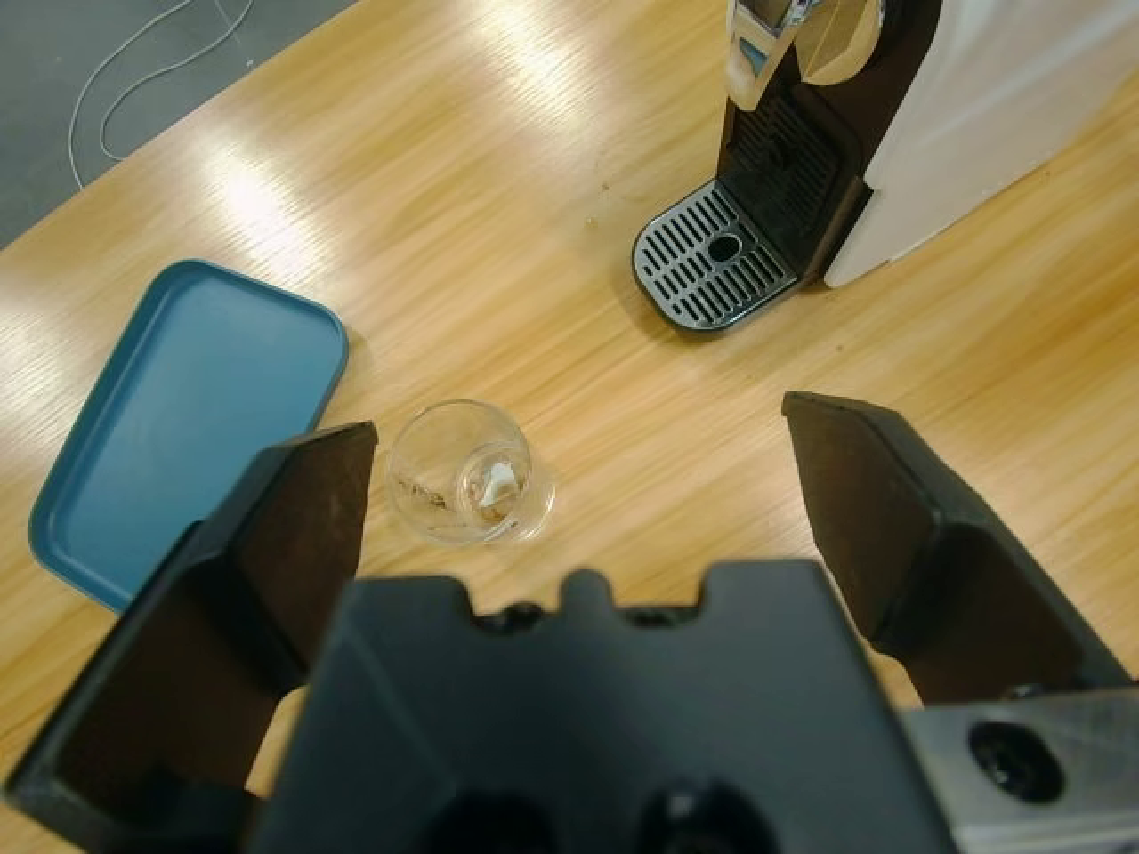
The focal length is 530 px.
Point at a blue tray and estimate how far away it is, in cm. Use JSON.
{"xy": [189, 418], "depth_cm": 37.0}
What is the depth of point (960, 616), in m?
0.07
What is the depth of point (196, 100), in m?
1.40
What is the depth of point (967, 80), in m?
0.18
